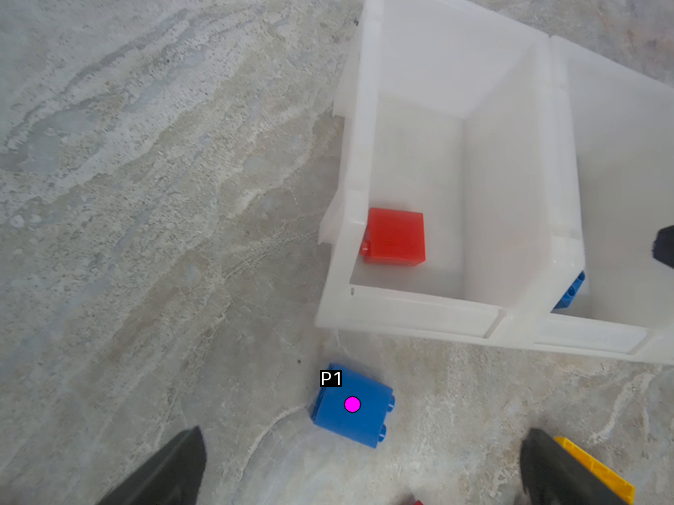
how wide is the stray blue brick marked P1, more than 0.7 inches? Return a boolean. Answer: True
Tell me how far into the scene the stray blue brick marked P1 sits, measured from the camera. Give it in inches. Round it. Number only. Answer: 7
